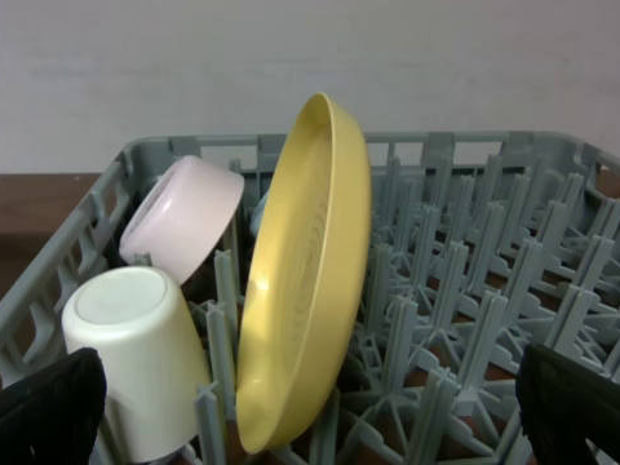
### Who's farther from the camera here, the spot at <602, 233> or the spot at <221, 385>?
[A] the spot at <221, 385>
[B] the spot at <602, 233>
[B] the spot at <602, 233>

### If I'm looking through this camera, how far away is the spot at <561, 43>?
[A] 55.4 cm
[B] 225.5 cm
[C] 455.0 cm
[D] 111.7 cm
[A] 55.4 cm

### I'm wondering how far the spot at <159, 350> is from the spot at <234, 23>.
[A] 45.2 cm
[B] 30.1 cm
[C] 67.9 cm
[A] 45.2 cm

